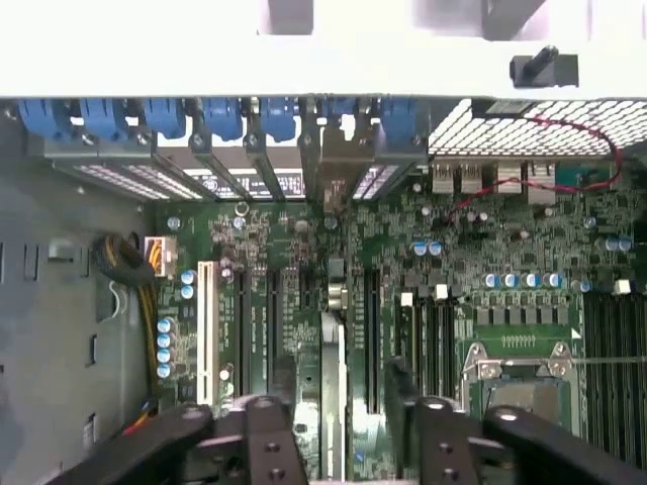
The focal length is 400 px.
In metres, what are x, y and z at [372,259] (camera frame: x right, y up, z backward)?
(0.032, -0.008, -0.256)

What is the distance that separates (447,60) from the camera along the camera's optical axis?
0.109 meters

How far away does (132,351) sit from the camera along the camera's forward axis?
23.2cm

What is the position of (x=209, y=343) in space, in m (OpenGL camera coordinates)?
(-0.068, -0.058, -0.240)

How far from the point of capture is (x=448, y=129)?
18.2 cm

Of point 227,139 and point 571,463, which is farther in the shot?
point 227,139

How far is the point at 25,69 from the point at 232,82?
2.17 inches

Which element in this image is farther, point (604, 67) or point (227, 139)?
point (227, 139)

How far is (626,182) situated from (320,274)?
0.196m

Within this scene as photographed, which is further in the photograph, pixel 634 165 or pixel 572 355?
pixel 572 355

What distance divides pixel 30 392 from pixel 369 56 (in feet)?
0.559

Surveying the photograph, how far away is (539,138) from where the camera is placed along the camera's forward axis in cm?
19.4

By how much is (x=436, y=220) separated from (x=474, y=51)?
15.3 cm

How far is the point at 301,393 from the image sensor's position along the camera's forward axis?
9.84 inches

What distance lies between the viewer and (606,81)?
0.360ft

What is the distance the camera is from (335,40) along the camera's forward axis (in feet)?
0.354

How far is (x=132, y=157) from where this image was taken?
14.8 centimetres
